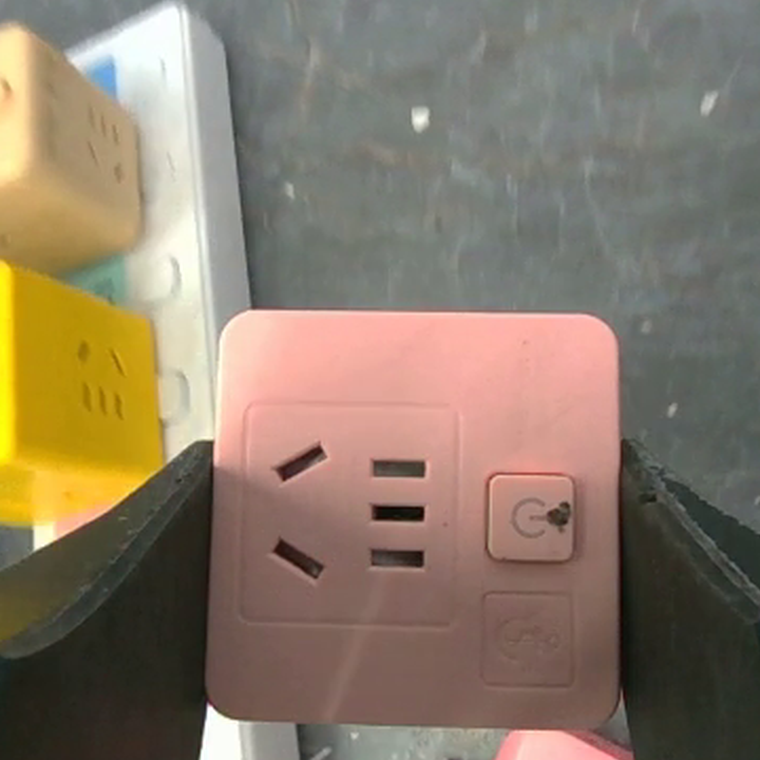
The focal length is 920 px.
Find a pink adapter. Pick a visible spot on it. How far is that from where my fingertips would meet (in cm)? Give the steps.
Where the fingertips would meet: at (418, 458), depth: about 15.0 cm
Pink adapter: at (416, 427), depth: about 13.0 cm
Forward = object depth - fingertip depth = 13.0 - 15.0 = -2.0 cm
Right of the fingertips: about 0.0 cm
Down from the fingertips: about -0.7 cm
Total distance = sqrt(forward^2 + right^2 + down^2) = sqrt((-2.0)^2 + 0.0^2 + (-0.7)^2) = 2.1 cm
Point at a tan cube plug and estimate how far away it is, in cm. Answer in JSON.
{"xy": [13, 157], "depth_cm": 26.2}
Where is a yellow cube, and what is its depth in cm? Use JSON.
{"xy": [13, 393], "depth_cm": 23.9}
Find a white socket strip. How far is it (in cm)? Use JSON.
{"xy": [155, 58], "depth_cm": 33.7}
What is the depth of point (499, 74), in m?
0.312
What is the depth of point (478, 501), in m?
0.128
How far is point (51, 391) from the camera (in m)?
0.251
